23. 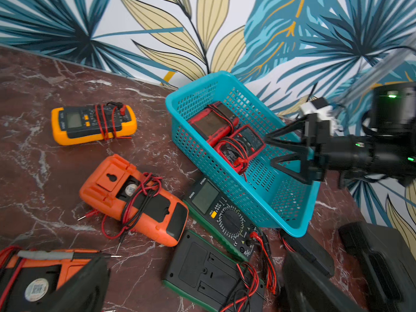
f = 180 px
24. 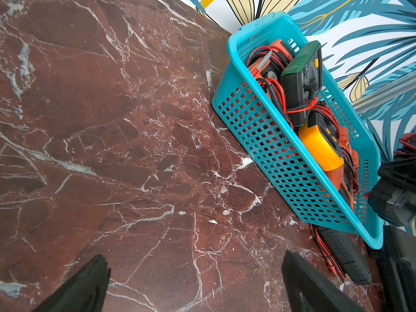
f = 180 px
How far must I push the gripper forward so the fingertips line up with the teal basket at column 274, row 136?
Roughly 18.5 centimeters.

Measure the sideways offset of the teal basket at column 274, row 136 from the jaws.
For the teal basket at column 274, row 136: 11.3 centimeters to the right.

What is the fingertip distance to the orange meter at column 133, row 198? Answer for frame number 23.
21.6 centimeters away.

